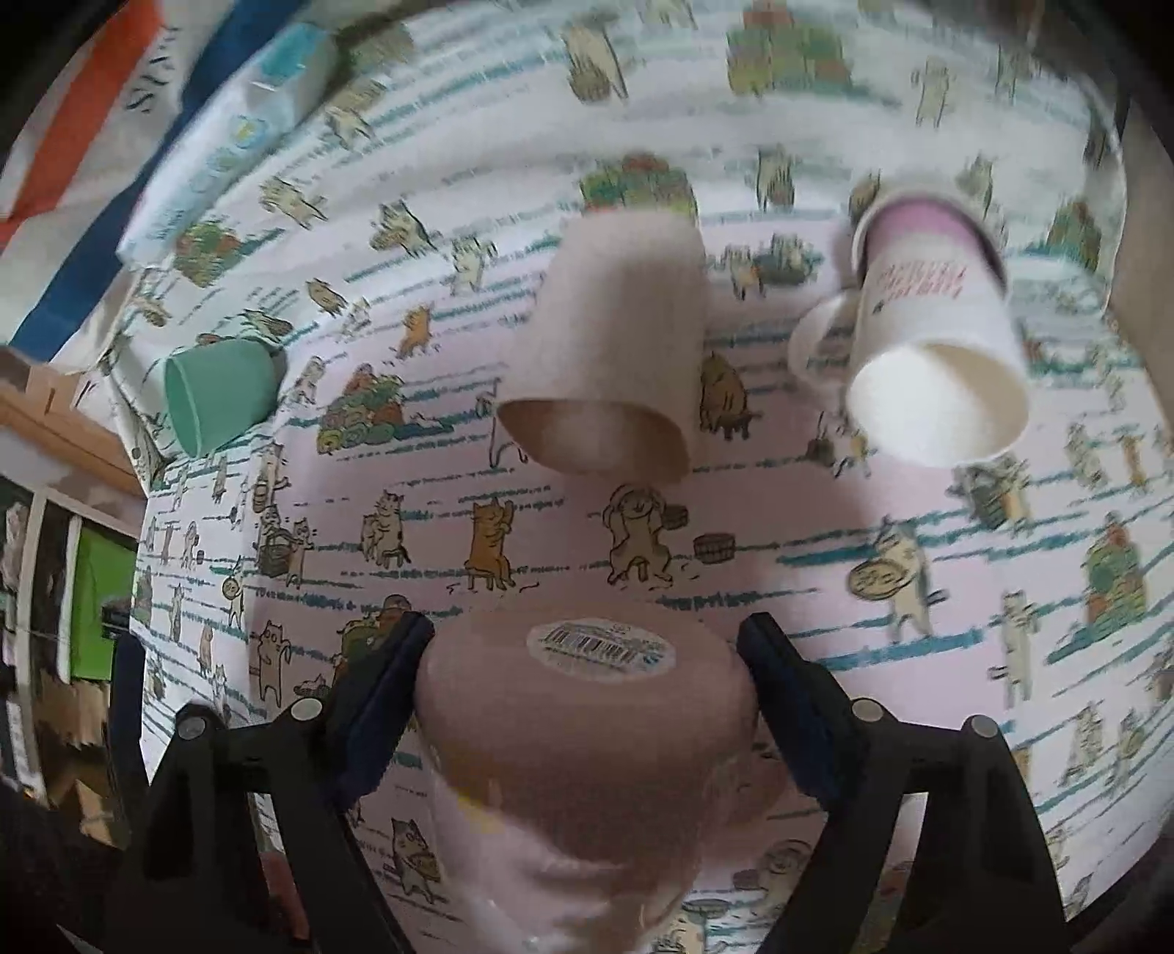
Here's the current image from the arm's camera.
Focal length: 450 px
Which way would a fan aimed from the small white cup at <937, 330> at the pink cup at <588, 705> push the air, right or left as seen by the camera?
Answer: Left
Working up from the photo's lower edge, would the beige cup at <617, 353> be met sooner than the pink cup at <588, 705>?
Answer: No
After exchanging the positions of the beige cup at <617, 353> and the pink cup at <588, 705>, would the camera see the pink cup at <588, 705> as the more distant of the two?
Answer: Yes
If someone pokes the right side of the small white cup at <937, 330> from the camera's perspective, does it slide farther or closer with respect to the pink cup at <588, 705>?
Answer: Closer
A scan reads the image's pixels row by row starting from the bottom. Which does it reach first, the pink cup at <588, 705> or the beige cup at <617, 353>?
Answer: The pink cup
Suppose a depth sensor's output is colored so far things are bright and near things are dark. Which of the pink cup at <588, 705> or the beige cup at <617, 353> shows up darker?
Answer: The pink cup
